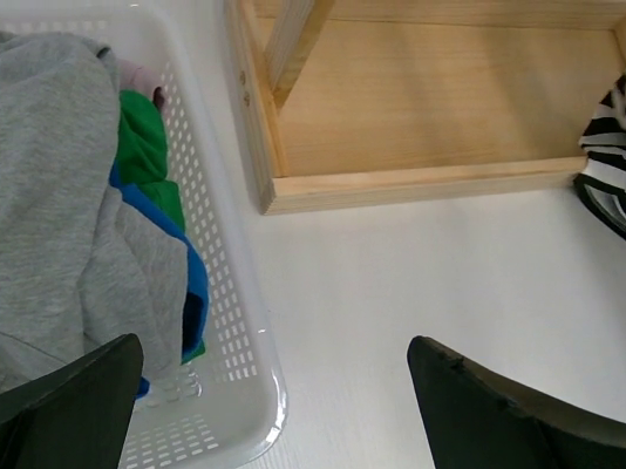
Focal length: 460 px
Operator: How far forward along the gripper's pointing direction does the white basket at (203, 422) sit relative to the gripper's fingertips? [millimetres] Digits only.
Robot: 58
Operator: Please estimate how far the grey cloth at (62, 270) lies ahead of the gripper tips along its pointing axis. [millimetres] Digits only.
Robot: 63
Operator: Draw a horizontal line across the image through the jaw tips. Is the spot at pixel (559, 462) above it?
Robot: No.
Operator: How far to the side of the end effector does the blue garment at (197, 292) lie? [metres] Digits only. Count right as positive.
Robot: -0.057
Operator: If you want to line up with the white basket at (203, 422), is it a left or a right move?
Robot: left
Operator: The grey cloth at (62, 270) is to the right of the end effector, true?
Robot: No.
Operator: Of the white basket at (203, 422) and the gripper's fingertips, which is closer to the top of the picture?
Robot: The gripper's fingertips.
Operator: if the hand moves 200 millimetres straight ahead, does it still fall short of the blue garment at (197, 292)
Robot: No.
